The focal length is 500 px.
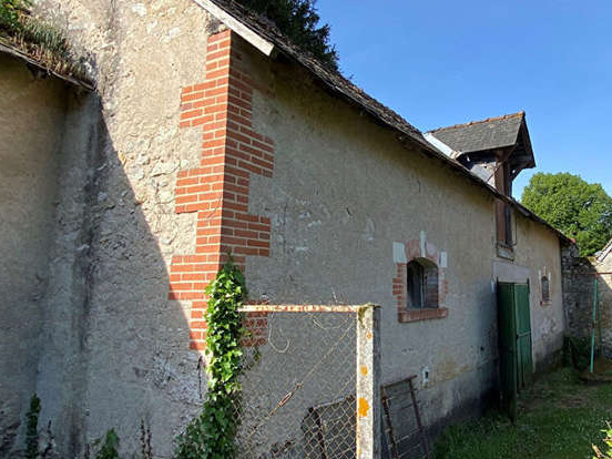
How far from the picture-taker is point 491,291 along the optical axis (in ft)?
29.0

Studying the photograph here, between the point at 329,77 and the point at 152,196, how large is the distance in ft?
7.36

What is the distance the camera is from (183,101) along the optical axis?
165 inches

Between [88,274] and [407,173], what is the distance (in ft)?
12.0

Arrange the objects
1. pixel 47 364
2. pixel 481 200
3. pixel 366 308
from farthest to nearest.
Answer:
pixel 481 200
pixel 47 364
pixel 366 308

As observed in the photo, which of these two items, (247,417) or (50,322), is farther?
(50,322)

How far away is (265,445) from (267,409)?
265 millimetres

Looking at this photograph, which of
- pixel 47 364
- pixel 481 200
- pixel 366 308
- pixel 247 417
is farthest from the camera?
pixel 481 200

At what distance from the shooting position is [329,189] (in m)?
4.87

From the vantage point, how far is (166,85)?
4.35 m

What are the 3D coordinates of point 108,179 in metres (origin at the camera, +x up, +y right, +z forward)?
(0.43, -1.60, 4.65)

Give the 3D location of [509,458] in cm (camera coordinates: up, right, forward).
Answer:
(-288, 257, 587)

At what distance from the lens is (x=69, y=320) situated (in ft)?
15.6

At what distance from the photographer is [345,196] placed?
507 cm

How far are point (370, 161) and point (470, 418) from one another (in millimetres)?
4621

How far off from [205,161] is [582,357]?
509 inches

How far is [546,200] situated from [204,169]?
30.3 metres

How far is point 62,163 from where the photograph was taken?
16.6 feet

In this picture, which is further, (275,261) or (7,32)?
(7,32)

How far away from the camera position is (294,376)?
4.24 metres

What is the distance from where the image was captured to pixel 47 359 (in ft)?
16.0

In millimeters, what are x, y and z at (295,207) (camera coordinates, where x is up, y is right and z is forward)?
(192, -43, 4457)

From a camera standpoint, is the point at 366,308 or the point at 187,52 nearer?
the point at 366,308
